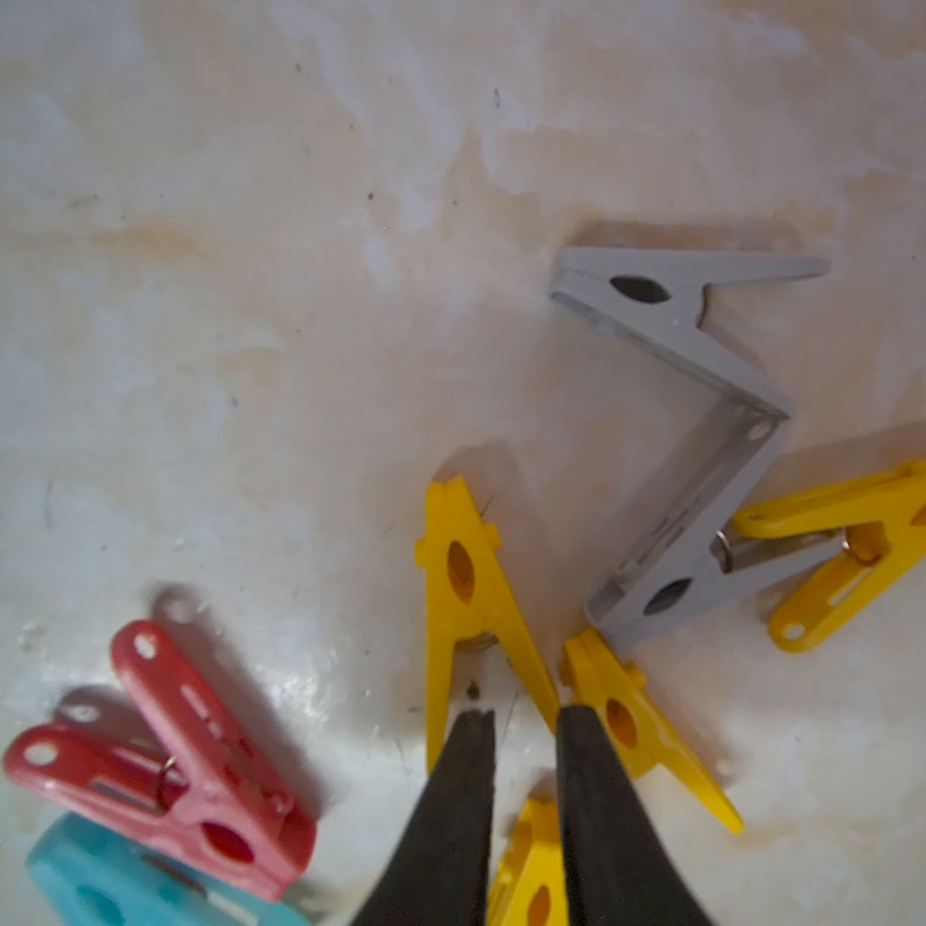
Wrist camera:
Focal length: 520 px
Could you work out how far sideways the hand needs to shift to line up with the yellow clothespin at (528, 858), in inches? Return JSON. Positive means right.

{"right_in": -0.1}

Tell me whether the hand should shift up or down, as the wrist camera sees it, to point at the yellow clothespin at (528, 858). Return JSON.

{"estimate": "down"}

